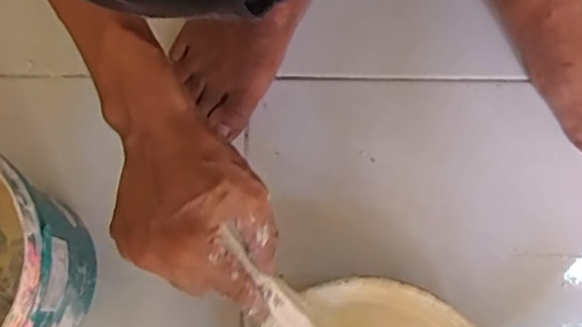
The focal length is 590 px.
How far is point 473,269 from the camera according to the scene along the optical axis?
20.12 inches

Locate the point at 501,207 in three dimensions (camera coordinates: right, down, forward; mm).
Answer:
(182, 38, 522)

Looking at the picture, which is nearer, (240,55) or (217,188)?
(217,188)

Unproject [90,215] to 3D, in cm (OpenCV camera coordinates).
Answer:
(-18.2, 4.7, 53.1)

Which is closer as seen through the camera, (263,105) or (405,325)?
(405,325)

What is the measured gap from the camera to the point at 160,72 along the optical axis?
0.337 meters

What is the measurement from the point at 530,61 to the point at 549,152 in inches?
3.19

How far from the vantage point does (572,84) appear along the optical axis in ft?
1.667

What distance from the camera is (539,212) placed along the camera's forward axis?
1.710 feet

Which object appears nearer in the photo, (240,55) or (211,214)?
(211,214)

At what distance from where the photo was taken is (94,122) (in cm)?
53.3

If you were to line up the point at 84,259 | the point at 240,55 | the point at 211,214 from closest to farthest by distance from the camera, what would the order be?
1. the point at 211,214
2. the point at 84,259
3. the point at 240,55

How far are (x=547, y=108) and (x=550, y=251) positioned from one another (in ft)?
0.412

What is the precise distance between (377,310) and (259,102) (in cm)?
20.1

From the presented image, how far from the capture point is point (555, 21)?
19.51 inches

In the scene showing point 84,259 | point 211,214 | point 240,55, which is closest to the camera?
point 211,214

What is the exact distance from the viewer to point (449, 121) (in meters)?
0.528

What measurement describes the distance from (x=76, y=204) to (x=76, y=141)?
0.186 feet

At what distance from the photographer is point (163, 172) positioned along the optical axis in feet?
1.079

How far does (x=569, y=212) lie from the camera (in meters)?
0.520

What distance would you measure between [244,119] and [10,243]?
0.734 ft

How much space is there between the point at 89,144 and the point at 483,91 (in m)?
0.357

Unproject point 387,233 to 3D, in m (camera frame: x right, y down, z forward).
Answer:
(0.082, 0.060, 0.512)
